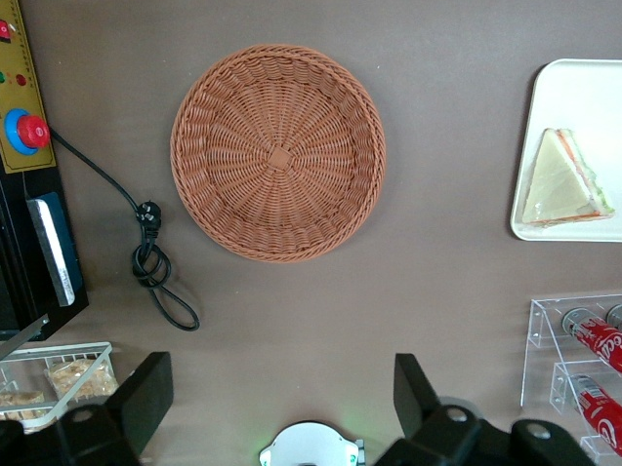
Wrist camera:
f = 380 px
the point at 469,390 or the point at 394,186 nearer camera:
the point at 394,186
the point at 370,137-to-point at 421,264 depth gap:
106 mm
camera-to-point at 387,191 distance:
585 mm
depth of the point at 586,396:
547 mm
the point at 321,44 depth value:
528 mm
